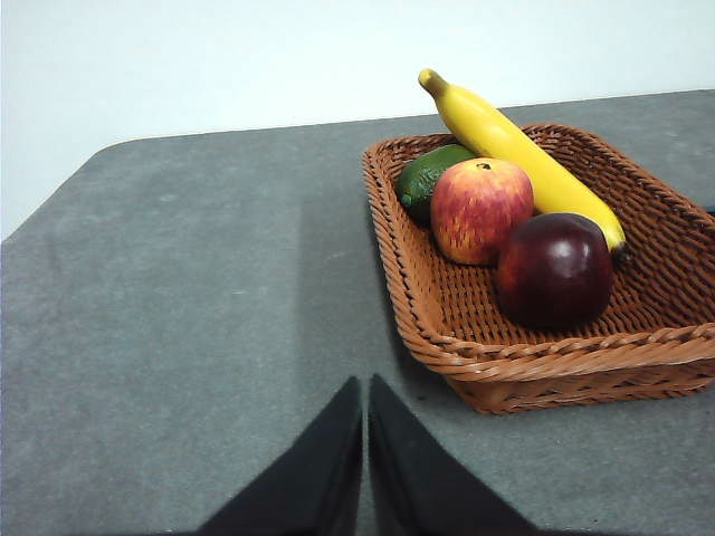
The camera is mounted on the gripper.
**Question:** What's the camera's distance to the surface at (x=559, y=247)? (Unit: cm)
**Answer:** 26.4 cm.

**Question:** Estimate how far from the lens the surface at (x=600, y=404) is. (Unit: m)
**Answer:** 0.263 m.

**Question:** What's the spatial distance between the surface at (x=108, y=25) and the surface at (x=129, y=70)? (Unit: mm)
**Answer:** 54 mm.

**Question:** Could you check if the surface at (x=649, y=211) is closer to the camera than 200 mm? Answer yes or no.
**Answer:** No.

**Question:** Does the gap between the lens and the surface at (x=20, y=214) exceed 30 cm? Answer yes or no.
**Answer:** Yes.

